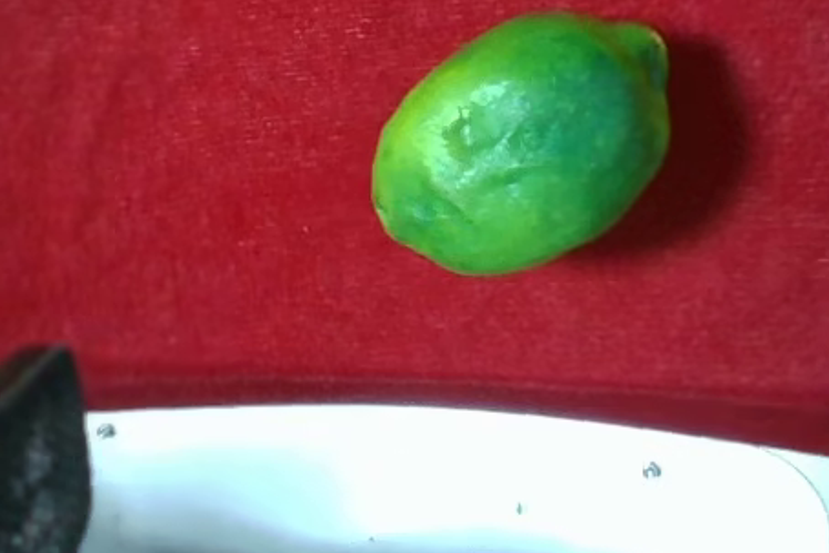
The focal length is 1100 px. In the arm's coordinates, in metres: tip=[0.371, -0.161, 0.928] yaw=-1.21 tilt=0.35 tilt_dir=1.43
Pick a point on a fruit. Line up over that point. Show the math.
Fruit: pixel (523, 148)
Spot straight below the gripper: (702, 93)
Error right in the image ≈ -0.036 m
Error up in the image ≈ -0.004 m
Image right, in the arm's axes = (cos(yaw), sin(yaw)) = (cos(-1.21), sin(-1.21)) = (0.353, -0.936)
Image up, in the arm's axes = (-sin(yaw), cos(yaw)) = (0.936, 0.353)
Move = error right · image right + error up · image up = -0.036 · (0.353, -0.936) + (-0.004) · (0.936, 0.353) = (-0.016, 0.032) m
Target = tip + move = (0.371, -0.161) + (-0.016, 0.032) = (0.355, -0.129) m
Distance to move = √((-0.016)² + 0.032²) = 0.036 m
Lined up to begin with (within 0.02 m)? 0.036 ≥ 0.02, so no
